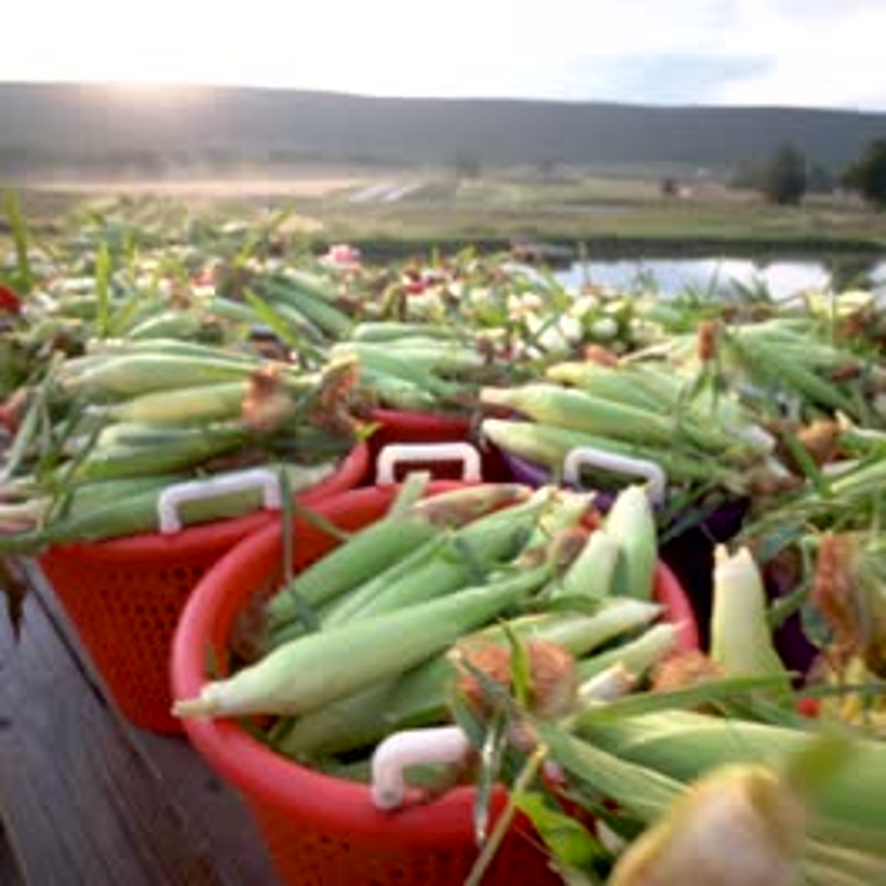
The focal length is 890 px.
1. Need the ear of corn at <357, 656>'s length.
0.313m.
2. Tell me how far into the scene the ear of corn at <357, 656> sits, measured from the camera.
0.731m.
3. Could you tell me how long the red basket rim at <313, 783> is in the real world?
0.362m.
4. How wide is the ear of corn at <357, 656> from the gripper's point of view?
0.052m.
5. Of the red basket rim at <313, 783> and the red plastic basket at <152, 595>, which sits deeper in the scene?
The red plastic basket.
